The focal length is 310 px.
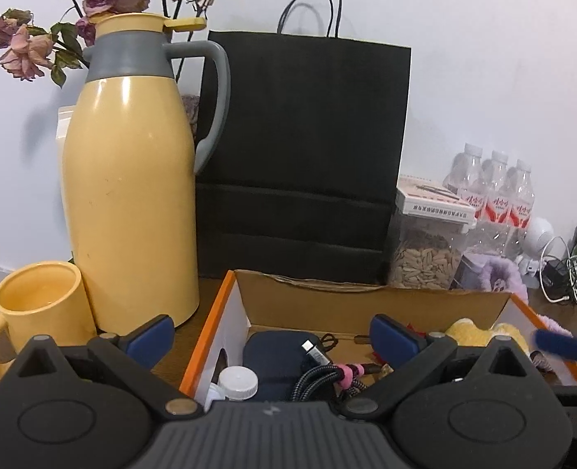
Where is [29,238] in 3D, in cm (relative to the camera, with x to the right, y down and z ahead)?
(-60.4, 0.6, 53.0)

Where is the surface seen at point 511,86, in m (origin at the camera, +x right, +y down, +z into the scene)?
(0.410, -0.270, 0.401)

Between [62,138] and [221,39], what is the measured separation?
0.748ft

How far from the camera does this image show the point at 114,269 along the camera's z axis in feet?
0.798

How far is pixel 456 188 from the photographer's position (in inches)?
17.34

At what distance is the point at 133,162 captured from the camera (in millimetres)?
223

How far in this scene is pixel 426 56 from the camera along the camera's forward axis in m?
0.399

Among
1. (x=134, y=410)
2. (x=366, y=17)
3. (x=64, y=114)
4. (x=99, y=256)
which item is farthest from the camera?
(x=366, y=17)

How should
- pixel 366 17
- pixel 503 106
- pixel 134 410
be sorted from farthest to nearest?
pixel 503 106 > pixel 366 17 > pixel 134 410

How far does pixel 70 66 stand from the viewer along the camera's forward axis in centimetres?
26.9

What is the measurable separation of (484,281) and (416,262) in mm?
101

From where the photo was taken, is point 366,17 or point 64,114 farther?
point 366,17

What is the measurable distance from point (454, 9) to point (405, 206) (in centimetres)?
38.5

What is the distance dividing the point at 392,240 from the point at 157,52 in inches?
14.03

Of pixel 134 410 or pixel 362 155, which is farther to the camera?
pixel 362 155

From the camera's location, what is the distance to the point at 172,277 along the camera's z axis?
282 millimetres

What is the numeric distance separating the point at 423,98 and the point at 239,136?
30.3 centimetres

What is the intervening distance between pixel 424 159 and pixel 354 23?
24.7 centimetres

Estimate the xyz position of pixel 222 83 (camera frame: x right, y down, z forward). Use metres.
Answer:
(-0.056, -0.132, 0.241)

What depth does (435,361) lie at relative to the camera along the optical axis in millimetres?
77

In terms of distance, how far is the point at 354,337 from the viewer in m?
0.309

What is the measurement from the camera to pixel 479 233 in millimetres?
451

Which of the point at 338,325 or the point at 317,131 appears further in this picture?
the point at 317,131
